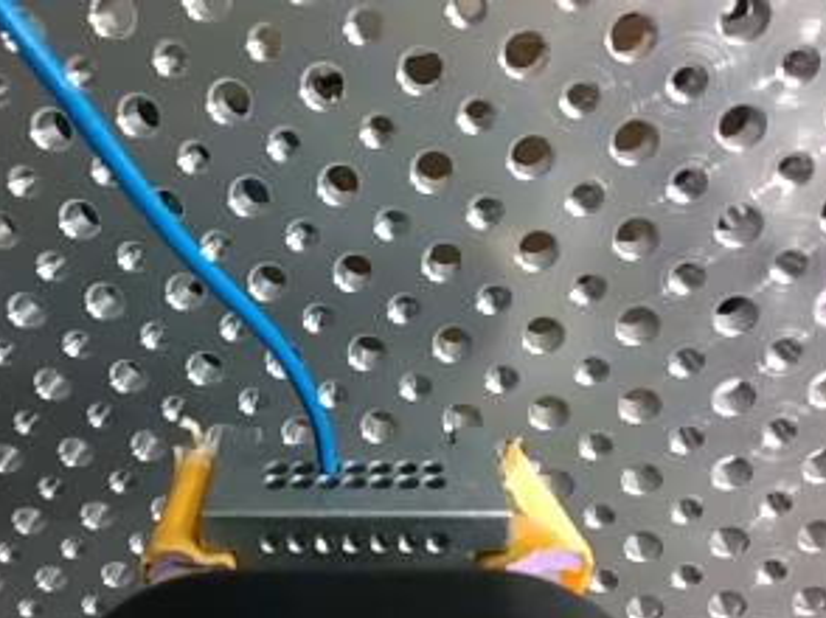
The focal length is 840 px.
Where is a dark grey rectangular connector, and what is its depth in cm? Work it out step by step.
Location: (414, 512)
Opposite edges: (206, 498), (504, 498)
Apparent size = 504 - 206 = 298 px
Physical size ≈ 4.1 cm
Depth = focal length * physical size / apparent size = 840 * 4.1 / 298 = 11.6 cm
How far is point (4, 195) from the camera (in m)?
0.19
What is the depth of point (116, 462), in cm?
22.1
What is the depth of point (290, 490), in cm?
11.8
